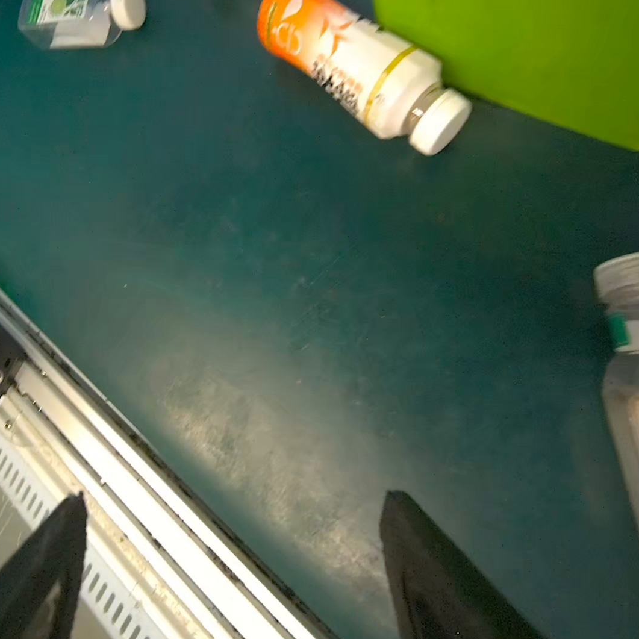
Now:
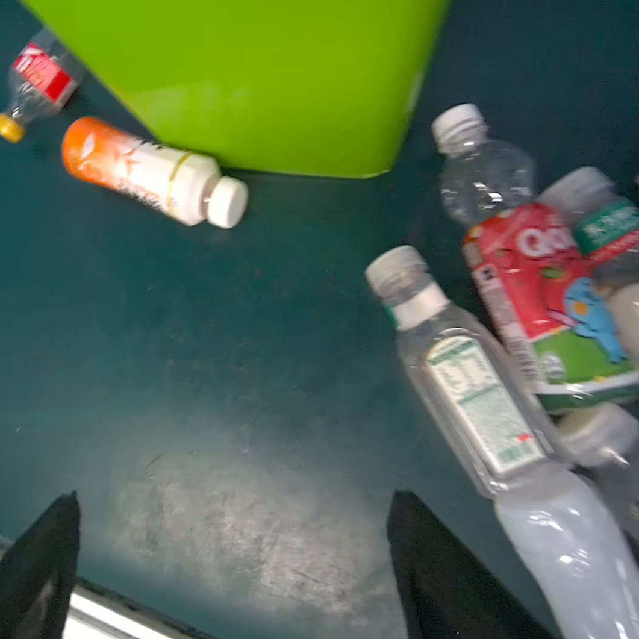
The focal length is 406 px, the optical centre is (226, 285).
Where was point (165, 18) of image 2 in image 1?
out of view
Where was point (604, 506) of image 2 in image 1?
out of view
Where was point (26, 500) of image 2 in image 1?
[115, 354]
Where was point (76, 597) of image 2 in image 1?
[137, 460]
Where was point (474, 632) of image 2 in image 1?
on the gripper
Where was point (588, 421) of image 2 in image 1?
out of view
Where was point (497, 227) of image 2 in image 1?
out of view
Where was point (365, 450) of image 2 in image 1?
[503, 462]
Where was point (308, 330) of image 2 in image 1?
[481, 305]
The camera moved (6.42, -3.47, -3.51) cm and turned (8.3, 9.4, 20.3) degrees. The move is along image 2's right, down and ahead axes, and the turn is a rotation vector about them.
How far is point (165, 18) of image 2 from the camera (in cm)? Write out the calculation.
In image 1: out of view, so can't triangulate
Depth by eye ≈ 22.2 cm
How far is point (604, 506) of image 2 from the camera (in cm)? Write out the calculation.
In image 1: out of view, so can't triangulate
Depth by eye ≈ 23.8 cm
